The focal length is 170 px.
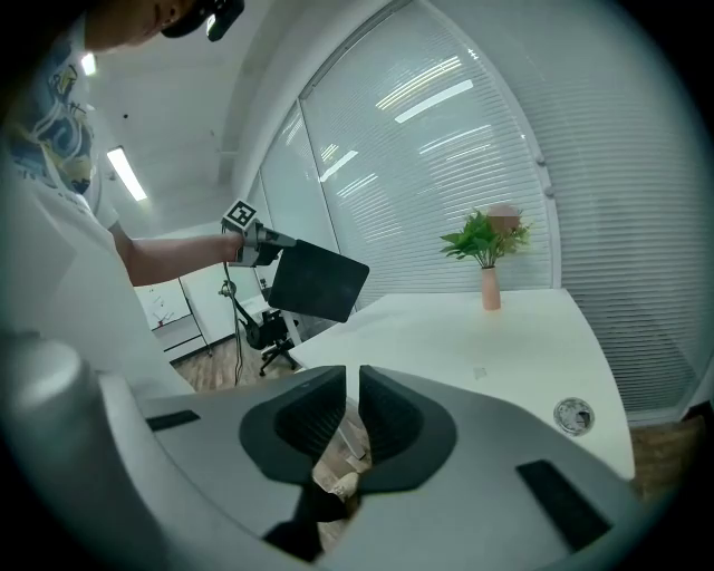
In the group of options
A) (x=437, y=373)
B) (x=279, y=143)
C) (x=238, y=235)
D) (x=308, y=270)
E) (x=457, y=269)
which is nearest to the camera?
(x=437, y=373)

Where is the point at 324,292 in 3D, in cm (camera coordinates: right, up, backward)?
(-9.9, -3.0, -50.5)

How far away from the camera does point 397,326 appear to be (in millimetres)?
559

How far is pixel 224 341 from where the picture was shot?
124.65 inches

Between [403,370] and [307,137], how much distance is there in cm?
159.6

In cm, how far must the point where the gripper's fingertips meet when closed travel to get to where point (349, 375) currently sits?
33.2

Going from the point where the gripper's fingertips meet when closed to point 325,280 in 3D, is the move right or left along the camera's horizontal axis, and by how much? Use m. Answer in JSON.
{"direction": "left", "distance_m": 0.088}

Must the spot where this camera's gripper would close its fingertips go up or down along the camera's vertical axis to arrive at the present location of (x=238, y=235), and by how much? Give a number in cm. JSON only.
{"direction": "up", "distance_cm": 16.7}

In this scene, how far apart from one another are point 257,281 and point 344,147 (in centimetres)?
391.8

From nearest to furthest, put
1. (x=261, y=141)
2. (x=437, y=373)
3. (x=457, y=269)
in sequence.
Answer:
(x=437, y=373) → (x=457, y=269) → (x=261, y=141)

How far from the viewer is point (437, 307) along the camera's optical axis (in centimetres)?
59.8

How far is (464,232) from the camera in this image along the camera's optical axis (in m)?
0.453

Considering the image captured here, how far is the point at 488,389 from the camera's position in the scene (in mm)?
222

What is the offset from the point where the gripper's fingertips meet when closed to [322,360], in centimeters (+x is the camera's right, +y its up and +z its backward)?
(-9.5, -18.3, -37.2)

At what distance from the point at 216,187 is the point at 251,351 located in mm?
4136

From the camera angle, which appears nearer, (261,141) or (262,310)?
(262,310)

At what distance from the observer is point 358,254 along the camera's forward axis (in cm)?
105.7

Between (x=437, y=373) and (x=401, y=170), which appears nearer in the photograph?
(x=437, y=373)

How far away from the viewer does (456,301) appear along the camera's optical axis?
0.589 meters

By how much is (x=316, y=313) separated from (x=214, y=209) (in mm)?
4769

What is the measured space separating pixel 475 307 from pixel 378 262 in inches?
22.40

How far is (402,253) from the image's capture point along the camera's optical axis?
2.716 feet

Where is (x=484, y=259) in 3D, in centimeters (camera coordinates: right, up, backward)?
(39.4, 7.2, -44.4)

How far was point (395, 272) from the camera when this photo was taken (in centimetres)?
89.4

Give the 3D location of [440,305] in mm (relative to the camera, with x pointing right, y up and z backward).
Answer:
(321, -86, -608)

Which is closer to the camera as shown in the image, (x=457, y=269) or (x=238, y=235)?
(x=238, y=235)

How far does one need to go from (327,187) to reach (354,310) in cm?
91.4
